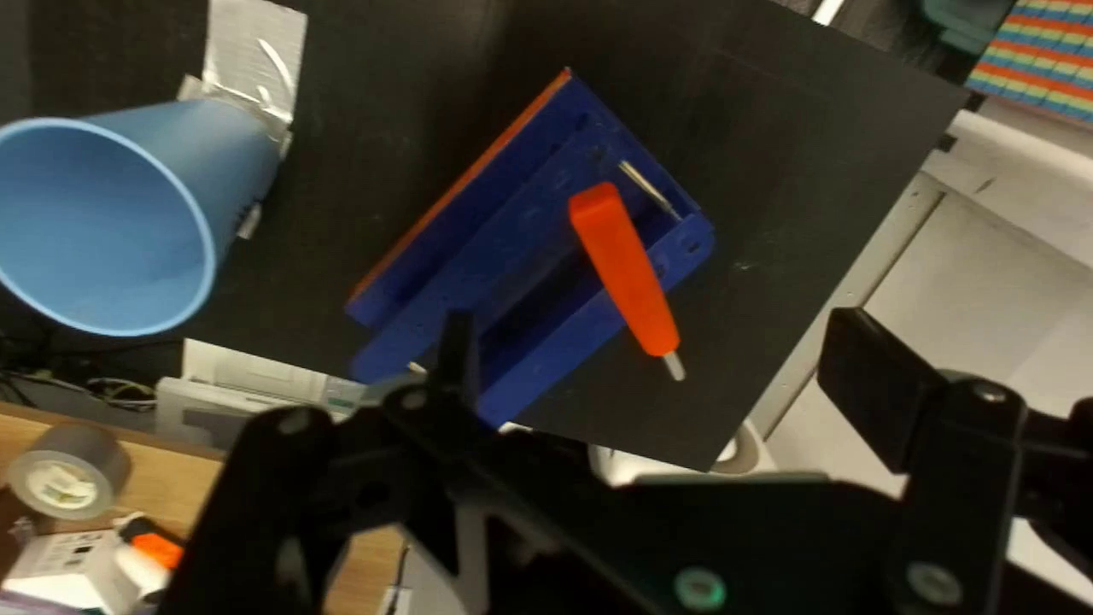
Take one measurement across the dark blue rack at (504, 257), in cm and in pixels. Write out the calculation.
Actual size ≈ 11.9 cm
Edges: (438, 202), (593, 352)
Apparent size = √((593 - 438)² + (352 - 202)²) = 216 px
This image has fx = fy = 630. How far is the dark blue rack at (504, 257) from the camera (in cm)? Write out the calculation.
Depth = focal length × actual size / apparent size = 630 × 11.9 / 216 = 34.7 cm
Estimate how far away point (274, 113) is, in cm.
36.8
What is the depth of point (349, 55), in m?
0.361
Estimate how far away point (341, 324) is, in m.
0.442
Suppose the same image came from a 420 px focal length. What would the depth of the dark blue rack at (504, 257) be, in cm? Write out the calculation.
Depth = focal length × actual size / apparent size = 420 × 11.9 / 216 = 23.1 cm
